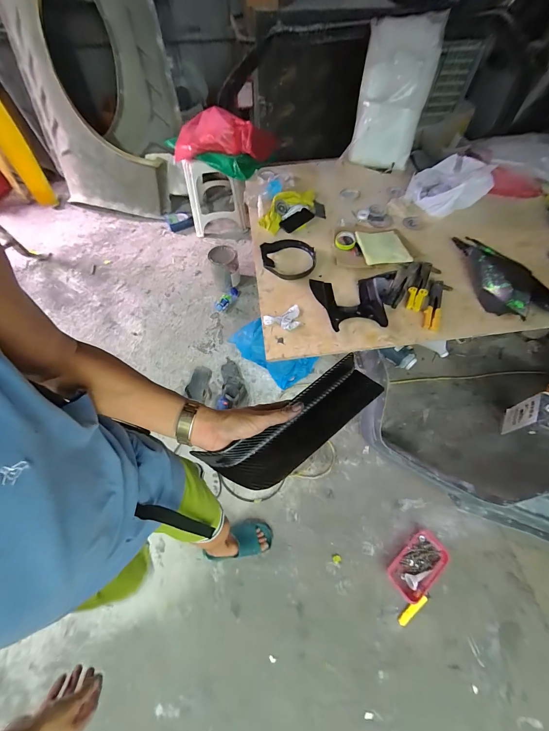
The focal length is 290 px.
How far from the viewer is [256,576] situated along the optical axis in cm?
106.8

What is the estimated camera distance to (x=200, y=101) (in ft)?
6.54

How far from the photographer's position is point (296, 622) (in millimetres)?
1007

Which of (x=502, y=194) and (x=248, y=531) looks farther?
(x=502, y=194)

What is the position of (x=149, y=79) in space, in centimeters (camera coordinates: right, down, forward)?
(-68.3, -156.7, 159.1)

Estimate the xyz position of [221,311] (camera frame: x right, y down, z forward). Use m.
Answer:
(-0.295, -0.303, 1.622)

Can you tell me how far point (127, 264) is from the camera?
1823mm

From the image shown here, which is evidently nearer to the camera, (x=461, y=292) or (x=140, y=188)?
(x=461, y=292)

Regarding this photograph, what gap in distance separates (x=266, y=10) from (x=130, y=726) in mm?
2990

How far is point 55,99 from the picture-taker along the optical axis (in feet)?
5.02

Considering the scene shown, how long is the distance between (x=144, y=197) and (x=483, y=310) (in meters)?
1.96

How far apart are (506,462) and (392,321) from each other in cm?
79.0

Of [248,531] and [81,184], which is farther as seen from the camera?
[81,184]

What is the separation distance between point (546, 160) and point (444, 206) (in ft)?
1.71

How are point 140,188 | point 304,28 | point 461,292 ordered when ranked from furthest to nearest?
point 140,188 > point 304,28 > point 461,292

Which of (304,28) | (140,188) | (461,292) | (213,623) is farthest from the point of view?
(140,188)

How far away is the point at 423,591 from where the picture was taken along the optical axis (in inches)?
40.20

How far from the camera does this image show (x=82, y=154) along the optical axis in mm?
1688

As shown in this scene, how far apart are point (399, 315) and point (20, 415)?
1.12 metres

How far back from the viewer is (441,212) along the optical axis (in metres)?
1.30

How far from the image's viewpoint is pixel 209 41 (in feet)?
5.64

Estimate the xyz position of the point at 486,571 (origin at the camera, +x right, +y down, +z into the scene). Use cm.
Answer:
(77.4, 75.2, 105.9)

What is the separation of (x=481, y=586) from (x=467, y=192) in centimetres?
155.2
